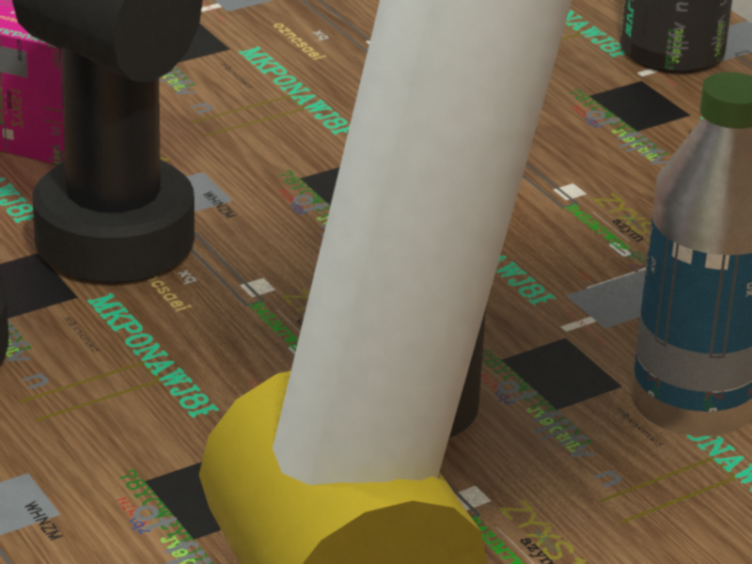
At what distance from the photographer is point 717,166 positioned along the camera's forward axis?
43.09 inches

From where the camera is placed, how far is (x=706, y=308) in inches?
44.22

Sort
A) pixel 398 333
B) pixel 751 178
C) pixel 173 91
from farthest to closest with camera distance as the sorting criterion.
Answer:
pixel 173 91
pixel 751 178
pixel 398 333

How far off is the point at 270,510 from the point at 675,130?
0.598 meters

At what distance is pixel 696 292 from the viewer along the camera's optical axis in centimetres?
112.0

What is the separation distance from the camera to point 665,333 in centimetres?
114.1

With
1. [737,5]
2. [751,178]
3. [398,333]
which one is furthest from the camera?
[737,5]

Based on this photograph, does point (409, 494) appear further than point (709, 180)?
No

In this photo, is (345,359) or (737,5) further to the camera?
(737,5)

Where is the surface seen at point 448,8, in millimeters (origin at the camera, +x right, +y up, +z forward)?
(24, 90, 785)

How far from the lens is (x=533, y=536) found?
1096 mm

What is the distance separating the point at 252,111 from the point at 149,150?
0.596 ft

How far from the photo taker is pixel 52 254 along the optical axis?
1257mm

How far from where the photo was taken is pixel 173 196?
126.5 cm

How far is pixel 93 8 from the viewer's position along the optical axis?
1172mm

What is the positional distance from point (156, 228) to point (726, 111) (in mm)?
321

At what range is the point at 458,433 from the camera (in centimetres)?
115.9

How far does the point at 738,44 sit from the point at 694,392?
16.49 inches

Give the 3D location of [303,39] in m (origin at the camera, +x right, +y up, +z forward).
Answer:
(-0.046, 0.151, 1.493)

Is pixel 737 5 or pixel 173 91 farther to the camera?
pixel 737 5

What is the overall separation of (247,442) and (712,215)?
290 millimetres

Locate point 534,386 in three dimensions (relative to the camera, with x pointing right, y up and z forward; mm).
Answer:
(79, -52, 1194)
